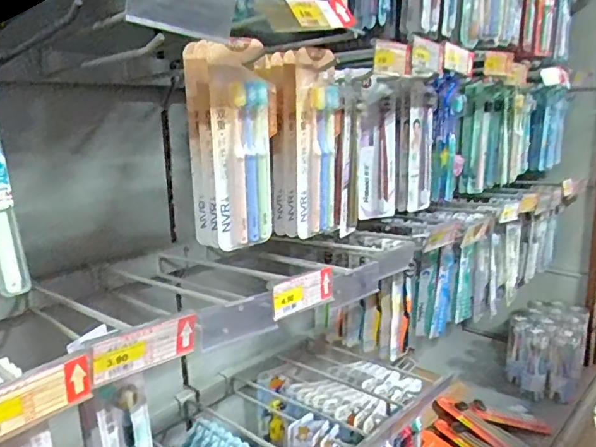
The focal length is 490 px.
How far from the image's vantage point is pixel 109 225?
2.534 ft

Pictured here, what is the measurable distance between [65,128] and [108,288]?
240 mm

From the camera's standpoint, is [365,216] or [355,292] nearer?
[365,216]

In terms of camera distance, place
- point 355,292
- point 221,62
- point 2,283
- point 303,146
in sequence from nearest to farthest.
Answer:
point 2,283
point 221,62
point 303,146
point 355,292

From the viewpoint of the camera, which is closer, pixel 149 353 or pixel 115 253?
pixel 149 353

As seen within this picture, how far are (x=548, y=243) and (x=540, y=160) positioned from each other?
0.28m

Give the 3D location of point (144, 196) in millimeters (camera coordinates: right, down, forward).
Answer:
(-254, -45, 824)

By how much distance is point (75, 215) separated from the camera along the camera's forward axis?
73.4cm

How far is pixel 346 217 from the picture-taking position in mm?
728

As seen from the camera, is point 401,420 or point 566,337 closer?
point 401,420

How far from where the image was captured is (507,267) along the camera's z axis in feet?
3.96

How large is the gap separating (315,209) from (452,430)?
0.84m

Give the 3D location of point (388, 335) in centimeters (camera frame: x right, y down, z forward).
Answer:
(17.5, 21.6, 94.6)

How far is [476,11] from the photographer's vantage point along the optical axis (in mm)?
892

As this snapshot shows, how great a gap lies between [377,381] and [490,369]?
761 millimetres

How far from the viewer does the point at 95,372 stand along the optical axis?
0.41 m

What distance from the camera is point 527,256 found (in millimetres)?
1405

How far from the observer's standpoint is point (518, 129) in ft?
3.73

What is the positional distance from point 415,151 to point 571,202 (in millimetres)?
897

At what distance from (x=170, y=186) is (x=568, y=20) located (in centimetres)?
97.1

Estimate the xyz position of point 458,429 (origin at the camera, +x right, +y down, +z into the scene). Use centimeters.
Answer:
(39.4, 50.5, 120.0)

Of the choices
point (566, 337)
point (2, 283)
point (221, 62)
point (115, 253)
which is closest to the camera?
point (2, 283)

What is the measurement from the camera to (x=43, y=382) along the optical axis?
0.37 metres
